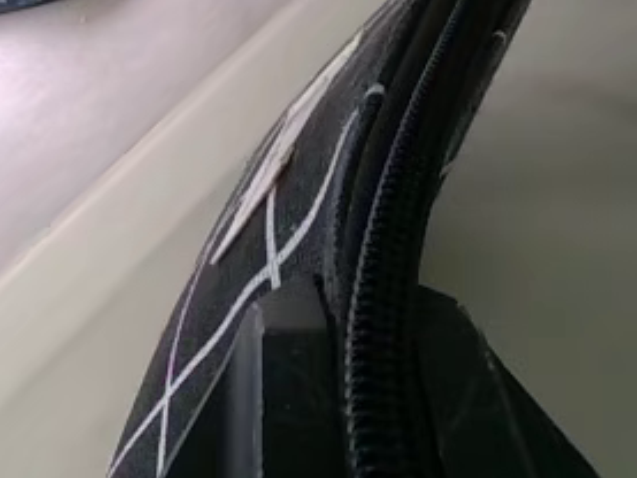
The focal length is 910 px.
whats closer to the camera the point at column 426, row 465 or the point at column 382, row 106
A) the point at column 426, row 465
B) the point at column 382, row 106
Answer: A) the point at column 426, row 465
whats closer to the camera the point at column 458, row 12 or the point at column 290, row 426
A) the point at column 290, row 426
B) the point at column 458, row 12
Answer: A) the point at column 290, row 426
whats closer to the camera the point at column 136, row 279 or the point at column 261, row 405
A) the point at column 136, row 279
B) the point at column 261, row 405
Answer: B) the point at column 261, row 405
Estimate, in the real 3D scene, the distance from the point at column 458, row 12 to the point at column 290, row 426.
A) 2.6 inches
B) 1.7 inches
C) 3.9 inches
Answer: A) 2.6 inches
From this vantage point, how far off is the point at column 293, row 378?
A) 2.8 inches
B) 5.5 inches
Answer: A) 2.8 inches
